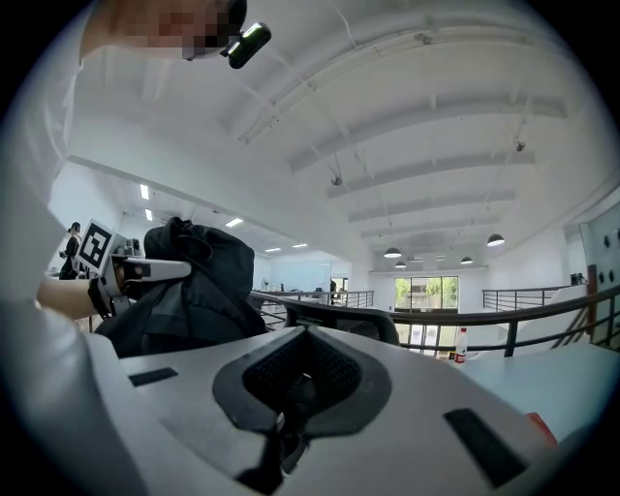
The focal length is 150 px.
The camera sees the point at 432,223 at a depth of 14 ft.
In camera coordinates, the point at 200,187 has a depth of 5 ft.
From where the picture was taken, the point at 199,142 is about 5 ft away.
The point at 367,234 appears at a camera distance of 19 ft.
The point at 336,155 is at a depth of 8 ft.
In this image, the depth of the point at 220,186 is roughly 6 ft.
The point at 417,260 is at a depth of 18 ft.
